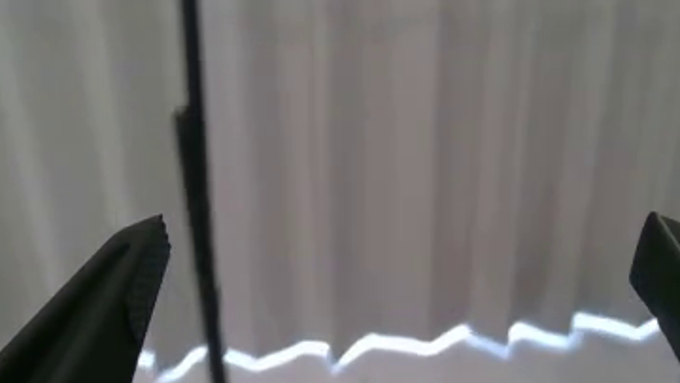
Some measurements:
Camera distance of the point at (195, 329)? [meters] Digits only.
Answer: 1.43
Measure how much further back the point at (373, 80) is relative to the point at (214, 380). [meters] Digits only.
Answer: 0.51
Measured from the camera, is the point at (541, 310) farther than the point at (310, 165)? (yes/no)
Answer: Yes.
distance camera the point at (616, 93)
[meters] Digits only.
Answer: 1.35
How far is the point at (214, 380) to the point at (541, 310)? [meters] Digits only.
Answer: 1.01
